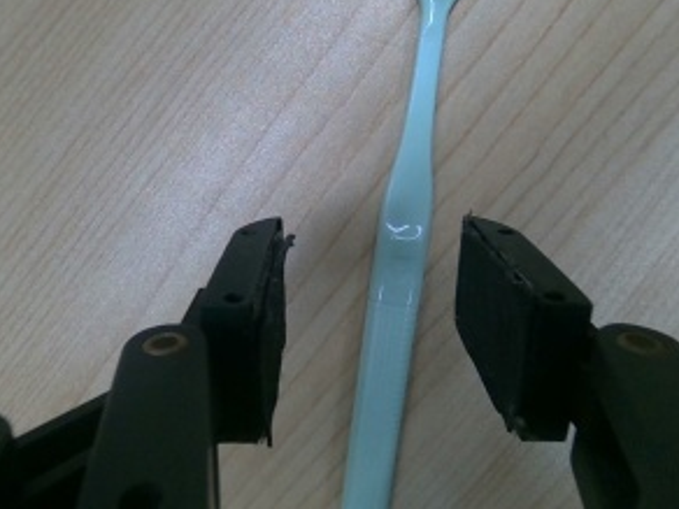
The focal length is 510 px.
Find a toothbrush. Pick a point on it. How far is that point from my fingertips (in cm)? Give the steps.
Where the fingertips would meet: pixel (364, 263), depth ≈ 11.4 cm
Toothbrush: pixel (405, 240), depth ≈ 12.6 cm
Forward = object depth - fingertip depth = 12.6 - 11.4 = 1.2 cm
Right of the fingertips ≈ 1.1 cm
Down from the fingertips ≈ -0.5 cm
Straight-line distance = √(forward² + right² + down²) = √(1.2² + 1.1² + (-0.5)²) = 1.7 cm
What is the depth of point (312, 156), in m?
0.129
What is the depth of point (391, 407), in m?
0.132
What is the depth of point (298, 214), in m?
0.132
